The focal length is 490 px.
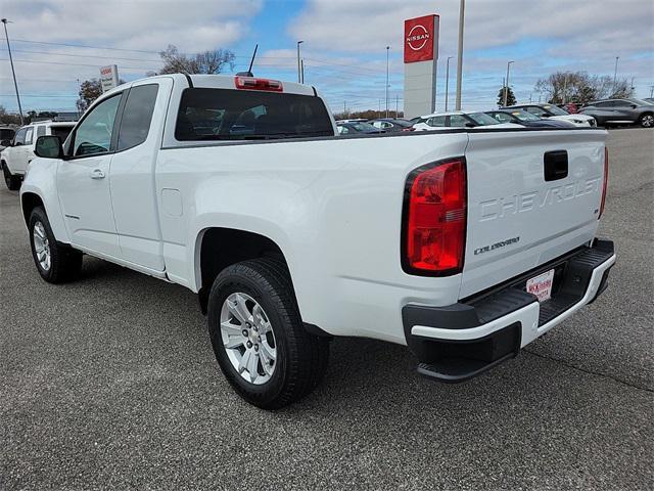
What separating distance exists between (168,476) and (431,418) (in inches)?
53.4

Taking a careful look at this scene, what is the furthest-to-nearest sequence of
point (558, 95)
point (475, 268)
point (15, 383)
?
1. point (558, 95)
2. point (15, 383)
3. point (475, 268)

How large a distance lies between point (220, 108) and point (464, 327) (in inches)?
99.1

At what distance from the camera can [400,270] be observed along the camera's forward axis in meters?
2.03

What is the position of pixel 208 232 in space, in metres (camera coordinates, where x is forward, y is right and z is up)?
(2.97, -0.71, 0.08)

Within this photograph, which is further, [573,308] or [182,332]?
[182,332]

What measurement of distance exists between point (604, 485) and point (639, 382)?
108 centimetres

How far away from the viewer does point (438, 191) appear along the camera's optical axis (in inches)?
75.1

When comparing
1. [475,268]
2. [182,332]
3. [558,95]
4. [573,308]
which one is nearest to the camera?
[475,268]

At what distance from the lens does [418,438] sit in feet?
8.21

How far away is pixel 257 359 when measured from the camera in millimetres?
2797

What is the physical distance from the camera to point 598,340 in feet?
11.5

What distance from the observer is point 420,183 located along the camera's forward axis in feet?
6.31

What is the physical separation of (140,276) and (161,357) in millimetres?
2169

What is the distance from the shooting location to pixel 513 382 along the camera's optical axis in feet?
9.82

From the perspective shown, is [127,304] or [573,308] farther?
[127,304]

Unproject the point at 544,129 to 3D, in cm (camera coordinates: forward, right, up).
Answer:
(234, 103, 55)

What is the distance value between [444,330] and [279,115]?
8.38ft

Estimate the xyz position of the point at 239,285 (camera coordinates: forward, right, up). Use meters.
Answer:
(2.66, -0.47, -0.22)

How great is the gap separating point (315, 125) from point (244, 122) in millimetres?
697

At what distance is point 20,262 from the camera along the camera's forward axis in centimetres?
622

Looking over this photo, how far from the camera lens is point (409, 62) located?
34.7m

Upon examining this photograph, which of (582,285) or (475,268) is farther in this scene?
(582,285)
